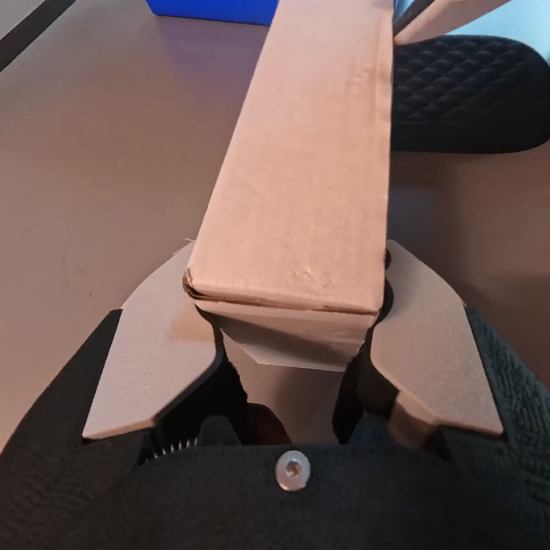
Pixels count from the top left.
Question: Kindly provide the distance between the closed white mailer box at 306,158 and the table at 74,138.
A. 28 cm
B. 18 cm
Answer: A

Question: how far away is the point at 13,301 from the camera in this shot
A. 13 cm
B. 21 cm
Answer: B

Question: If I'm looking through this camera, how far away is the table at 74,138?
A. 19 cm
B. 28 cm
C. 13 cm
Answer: B

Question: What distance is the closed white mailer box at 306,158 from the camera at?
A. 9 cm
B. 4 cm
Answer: A

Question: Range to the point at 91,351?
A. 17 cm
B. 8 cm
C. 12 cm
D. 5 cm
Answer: B

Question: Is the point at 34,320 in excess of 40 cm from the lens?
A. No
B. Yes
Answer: A

